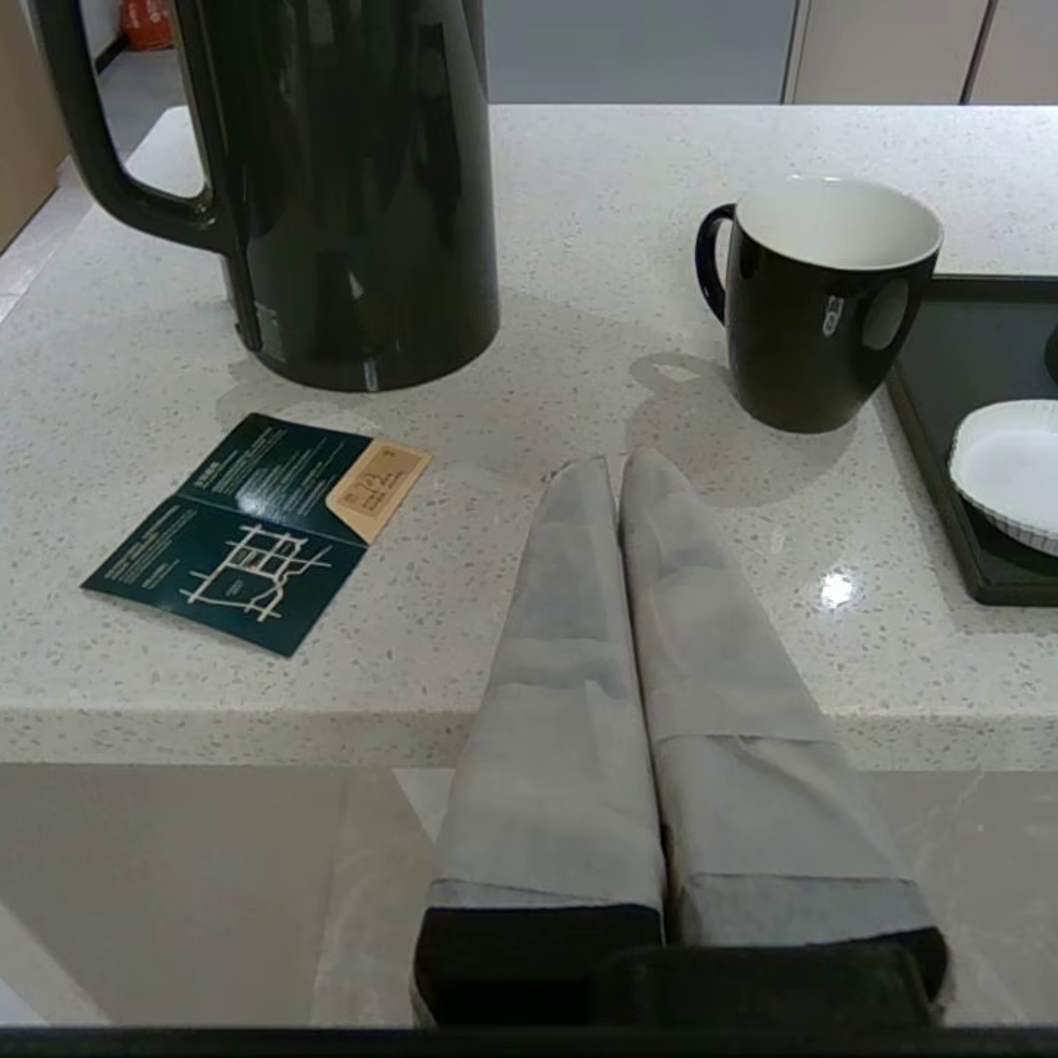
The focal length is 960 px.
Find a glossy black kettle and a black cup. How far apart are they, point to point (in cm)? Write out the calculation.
Glossy black kettle: pixel (340, 210), depth: about 43.0 cm
Black cup: pixel (836, 240), depth: about 45.5 cm
Offset across the image: about 23.3 cm
Depth offset = 45.5 - 43.0 = 2.5 cm
Total distance = sqrt(offset across the image^2 + depth offset^2) = sqrt(23.3^2 + 2.5^2) = 23.4 cm
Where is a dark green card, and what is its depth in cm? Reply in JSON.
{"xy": [241, 556], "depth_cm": 40.2}
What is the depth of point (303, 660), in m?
0.365
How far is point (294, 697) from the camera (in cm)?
35.3
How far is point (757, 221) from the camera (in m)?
0.446
